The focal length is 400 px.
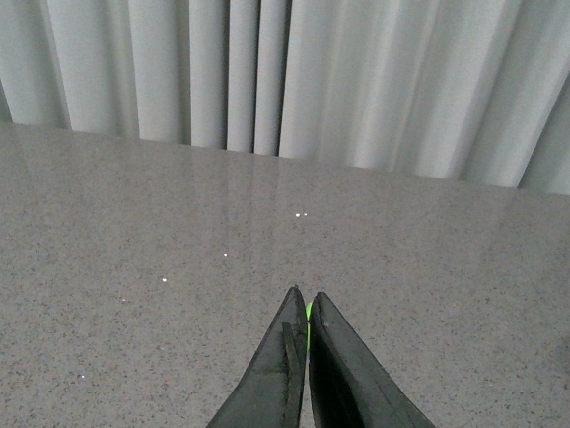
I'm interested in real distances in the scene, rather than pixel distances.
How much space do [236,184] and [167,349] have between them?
1.061ft

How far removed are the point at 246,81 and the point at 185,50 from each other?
0.410 feet

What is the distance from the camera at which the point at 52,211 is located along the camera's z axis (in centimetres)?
51.7

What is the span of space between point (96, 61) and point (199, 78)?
20.0cm

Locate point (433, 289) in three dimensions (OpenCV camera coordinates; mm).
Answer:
(164, 84, 439)

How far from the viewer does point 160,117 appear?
0.729m

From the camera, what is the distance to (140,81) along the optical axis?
68.5cm

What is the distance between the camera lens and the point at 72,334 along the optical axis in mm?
350

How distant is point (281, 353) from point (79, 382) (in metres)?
0.309

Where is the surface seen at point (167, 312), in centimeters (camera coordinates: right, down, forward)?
(-11.6, 9.7, 38.3)

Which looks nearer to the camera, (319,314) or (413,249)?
(319,314)

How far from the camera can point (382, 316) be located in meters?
0.400

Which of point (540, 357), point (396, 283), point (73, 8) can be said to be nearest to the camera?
point (540, 357)

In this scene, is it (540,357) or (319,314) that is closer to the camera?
(319,314)

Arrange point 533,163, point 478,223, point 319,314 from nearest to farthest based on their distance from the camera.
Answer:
1. point 319,314
2. point 478,223
3. point 533,163

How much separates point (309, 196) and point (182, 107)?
1.024 feet

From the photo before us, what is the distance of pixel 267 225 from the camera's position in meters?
0.528

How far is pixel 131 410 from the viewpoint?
0.295 m

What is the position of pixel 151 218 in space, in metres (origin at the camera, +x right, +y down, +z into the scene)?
(-0.179, 0.006, 0.522)

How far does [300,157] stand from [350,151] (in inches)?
3.65

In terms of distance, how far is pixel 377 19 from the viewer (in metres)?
0.610

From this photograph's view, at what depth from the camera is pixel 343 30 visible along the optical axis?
0.624 m

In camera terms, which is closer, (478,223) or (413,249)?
(413,249)
